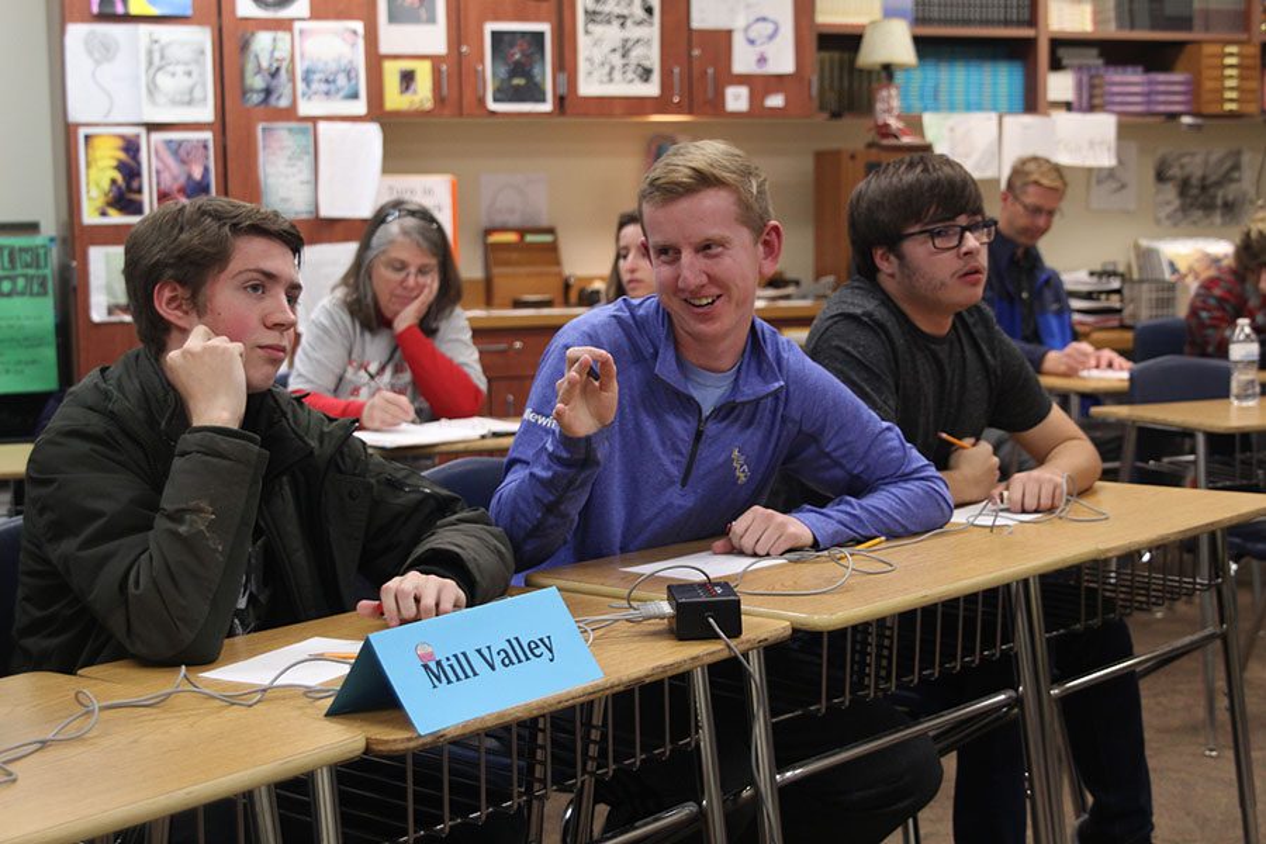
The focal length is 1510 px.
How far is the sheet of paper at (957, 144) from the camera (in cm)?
631.6
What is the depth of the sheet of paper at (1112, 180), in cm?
703.1
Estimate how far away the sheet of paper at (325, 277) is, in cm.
546.5
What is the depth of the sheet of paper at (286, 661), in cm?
153.5
